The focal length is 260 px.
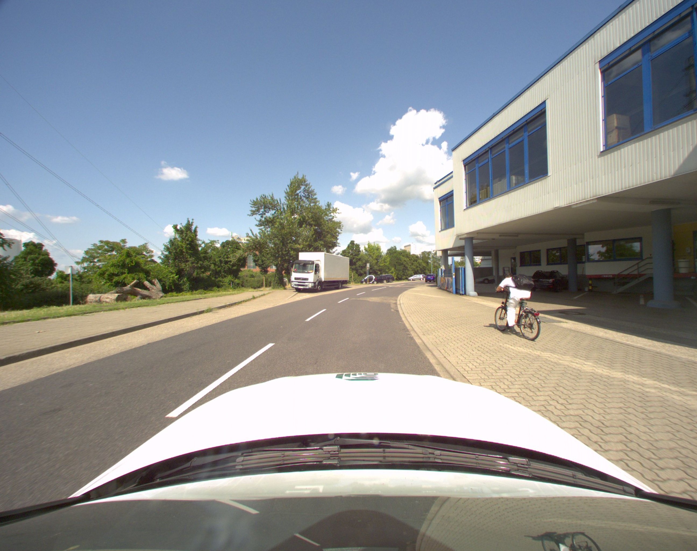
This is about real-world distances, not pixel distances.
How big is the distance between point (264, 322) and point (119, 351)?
3799mm

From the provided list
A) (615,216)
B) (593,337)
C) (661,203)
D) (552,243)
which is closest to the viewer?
(593,337)

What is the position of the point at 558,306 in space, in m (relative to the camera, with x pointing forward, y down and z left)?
(12.18, 1.49, -9.58)

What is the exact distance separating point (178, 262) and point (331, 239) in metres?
18.3

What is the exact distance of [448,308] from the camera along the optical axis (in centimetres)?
1182

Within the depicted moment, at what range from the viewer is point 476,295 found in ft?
58.8

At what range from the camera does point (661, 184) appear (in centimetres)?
870

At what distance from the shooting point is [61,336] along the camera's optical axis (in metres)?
5.99

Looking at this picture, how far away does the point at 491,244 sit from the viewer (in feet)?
84.4

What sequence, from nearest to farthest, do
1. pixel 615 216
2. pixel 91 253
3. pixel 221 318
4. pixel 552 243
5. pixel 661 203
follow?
pixel 221 318 → pixel 661 203 → pixel 615 216 → pixel 552 243 → pixel 91 253

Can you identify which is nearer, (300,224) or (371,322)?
(371,322)

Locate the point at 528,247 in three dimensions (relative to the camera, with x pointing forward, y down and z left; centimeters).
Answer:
(2614, -258, -1759)

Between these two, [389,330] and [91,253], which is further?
[91,253]

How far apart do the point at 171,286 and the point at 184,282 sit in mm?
2719

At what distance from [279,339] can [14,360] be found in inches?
178

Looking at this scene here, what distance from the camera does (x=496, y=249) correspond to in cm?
2782

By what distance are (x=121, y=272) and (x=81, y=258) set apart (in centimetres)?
3042

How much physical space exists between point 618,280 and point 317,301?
2050 cm

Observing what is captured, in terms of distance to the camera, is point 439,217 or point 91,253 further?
point 91,253

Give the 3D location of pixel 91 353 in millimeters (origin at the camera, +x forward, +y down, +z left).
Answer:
(5076, 1528, 5095)

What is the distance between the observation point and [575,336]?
604cm

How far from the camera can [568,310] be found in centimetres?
1063

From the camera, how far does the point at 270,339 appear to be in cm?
625
